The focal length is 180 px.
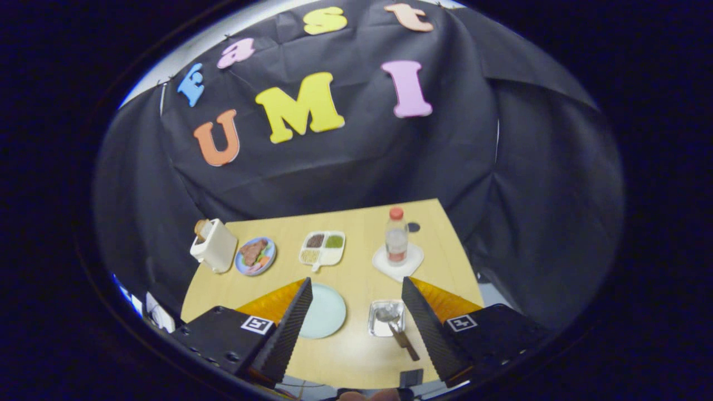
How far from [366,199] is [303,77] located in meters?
0.656

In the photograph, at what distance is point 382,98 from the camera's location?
519 millimetres

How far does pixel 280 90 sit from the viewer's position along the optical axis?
18.34 inches

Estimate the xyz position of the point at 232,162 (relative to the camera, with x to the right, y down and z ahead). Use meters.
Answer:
(-0.598, -0.220, 0.649)

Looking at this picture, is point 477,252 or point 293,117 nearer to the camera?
point 293,117

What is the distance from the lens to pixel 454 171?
2.385 ft

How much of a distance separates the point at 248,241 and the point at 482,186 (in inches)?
44.63

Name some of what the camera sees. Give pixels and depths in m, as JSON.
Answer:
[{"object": "cutlery holder", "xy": [380, 329], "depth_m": 0.323}, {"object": "plate", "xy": [326, 312], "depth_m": 0.389}, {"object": "bottle", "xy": [396, 236], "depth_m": 0.413}, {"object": "table", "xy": [356, 267], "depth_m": 0.520}]

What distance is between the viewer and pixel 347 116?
0.568 m

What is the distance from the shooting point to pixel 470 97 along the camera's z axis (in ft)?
1.568

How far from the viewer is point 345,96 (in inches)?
20.17

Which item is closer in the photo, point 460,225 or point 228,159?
point 228,159

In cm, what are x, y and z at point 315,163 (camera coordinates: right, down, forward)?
(-18.7, -18.8, 69.5)

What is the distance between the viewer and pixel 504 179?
2.094 feet

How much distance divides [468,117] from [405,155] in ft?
1.114

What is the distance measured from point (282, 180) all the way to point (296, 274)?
0.466m

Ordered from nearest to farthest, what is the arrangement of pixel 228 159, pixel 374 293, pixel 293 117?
pixel 374 293 < pixel 293 117 < pixel 228 159

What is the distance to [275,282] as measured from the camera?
49.4 cm
